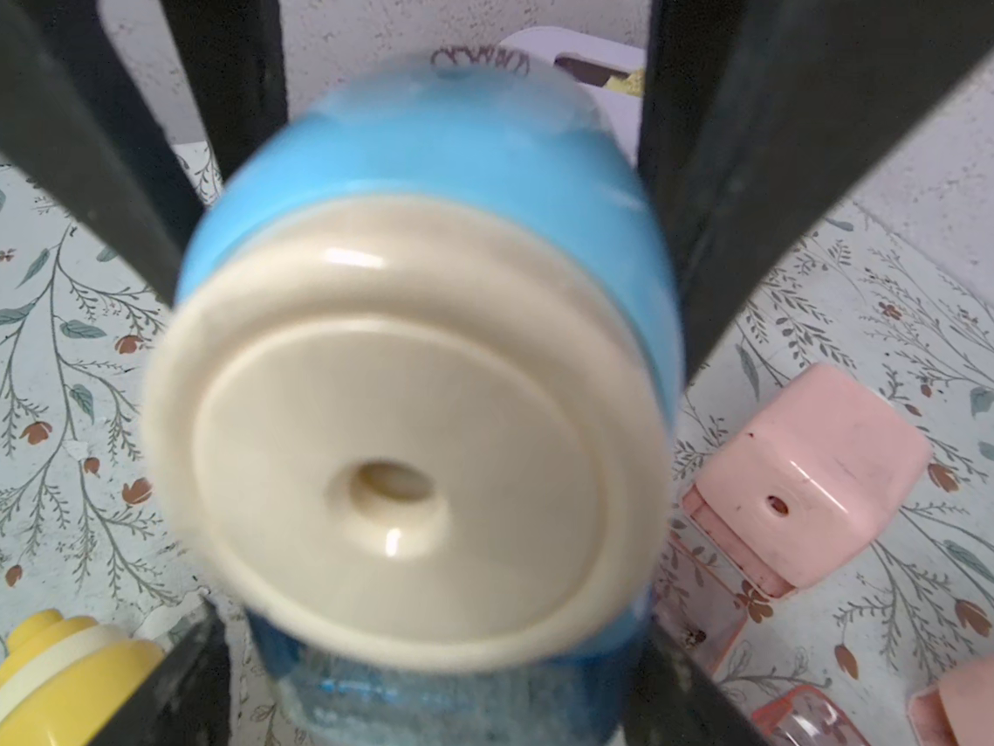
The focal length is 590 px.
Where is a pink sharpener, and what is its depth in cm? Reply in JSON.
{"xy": [803, 486], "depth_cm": 21.2}
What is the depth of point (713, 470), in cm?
24.3
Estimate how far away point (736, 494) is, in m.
0.236
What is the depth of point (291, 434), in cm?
5.0
